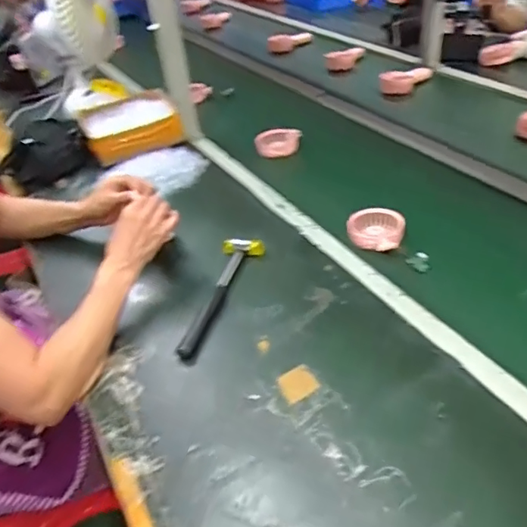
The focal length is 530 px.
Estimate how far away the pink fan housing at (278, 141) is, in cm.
119.0
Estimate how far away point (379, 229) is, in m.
0.859
